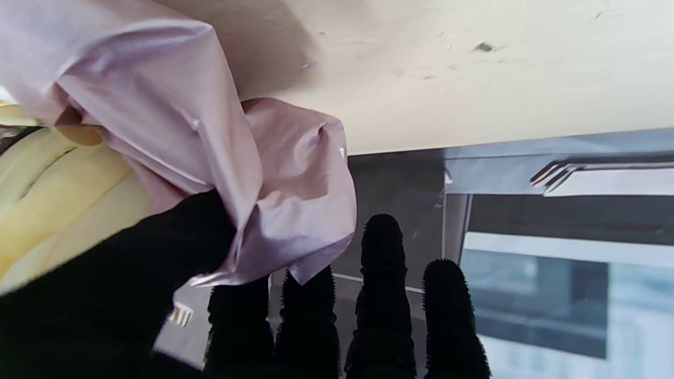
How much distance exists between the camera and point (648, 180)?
0.397 meters

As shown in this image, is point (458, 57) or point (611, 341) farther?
point (611, 341)

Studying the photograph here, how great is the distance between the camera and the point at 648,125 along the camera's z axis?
37.6cm

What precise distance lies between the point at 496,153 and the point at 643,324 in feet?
0.919

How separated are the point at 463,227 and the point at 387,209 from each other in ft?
0.429

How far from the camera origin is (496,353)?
44.4 centimetres

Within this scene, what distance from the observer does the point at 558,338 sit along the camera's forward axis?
414 millimetres

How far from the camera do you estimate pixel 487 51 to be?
0.751 feet

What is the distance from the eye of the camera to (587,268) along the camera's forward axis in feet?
1.351

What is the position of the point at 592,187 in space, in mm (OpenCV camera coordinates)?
(354, -2, 424)

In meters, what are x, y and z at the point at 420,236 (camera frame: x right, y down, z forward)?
(0.144, 0.083, 0.521)

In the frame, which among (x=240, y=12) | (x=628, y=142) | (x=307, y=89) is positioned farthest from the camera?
(x=628, y=142)

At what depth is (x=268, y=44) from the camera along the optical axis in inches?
8.69

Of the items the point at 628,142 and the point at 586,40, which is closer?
the point at 586,40

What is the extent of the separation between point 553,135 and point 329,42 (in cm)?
36.6

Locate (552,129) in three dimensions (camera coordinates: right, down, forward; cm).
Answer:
(28.2, -7.8, 40.1)

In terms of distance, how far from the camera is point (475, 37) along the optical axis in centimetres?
21.3

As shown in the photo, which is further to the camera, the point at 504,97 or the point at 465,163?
the point at 465,163

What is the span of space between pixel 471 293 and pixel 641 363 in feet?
0.660

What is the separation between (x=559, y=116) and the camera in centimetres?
35.6

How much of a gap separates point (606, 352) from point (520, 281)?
0.122 meters

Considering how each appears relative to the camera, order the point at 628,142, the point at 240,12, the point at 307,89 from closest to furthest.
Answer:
the point at 240,12
the point at 307,89
the point at 628,142

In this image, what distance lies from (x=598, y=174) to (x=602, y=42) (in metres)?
0.283
